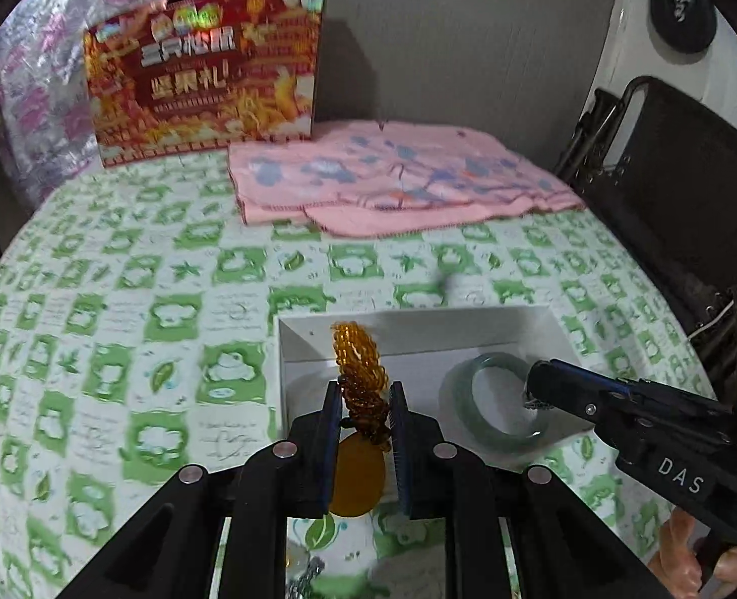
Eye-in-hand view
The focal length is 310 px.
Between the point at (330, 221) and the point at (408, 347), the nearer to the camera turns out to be the point at (408, 347).
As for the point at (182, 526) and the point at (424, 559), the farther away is the point at (424, 559).
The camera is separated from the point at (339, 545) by 11.8 cm.
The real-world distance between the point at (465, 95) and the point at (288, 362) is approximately 69.5 cm.
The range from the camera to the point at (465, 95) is 57.3 cm.
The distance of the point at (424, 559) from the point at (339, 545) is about 4.5 cm.
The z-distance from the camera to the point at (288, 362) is 18.0 cm.
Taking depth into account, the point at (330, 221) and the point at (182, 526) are 25.5 cm apart.
